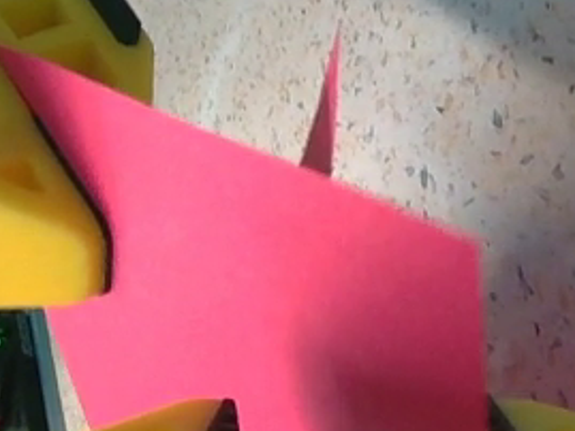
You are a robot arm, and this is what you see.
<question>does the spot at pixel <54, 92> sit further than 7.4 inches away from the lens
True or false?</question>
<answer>false</answer>
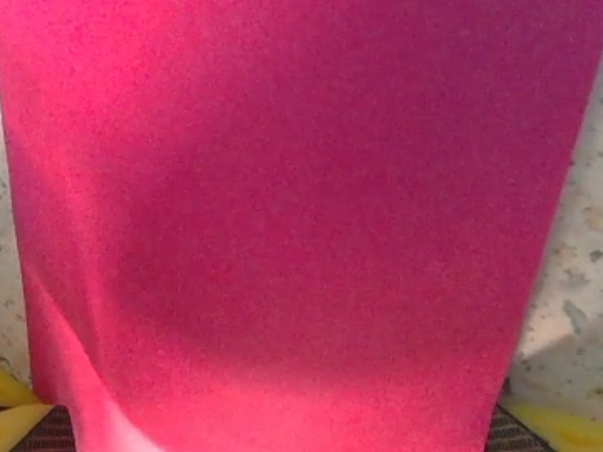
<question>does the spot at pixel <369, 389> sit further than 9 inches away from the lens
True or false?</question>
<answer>false</answer>
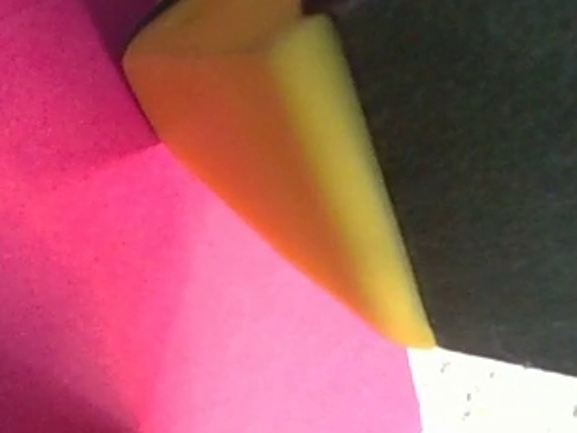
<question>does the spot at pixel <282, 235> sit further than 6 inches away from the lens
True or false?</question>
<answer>false</answer>
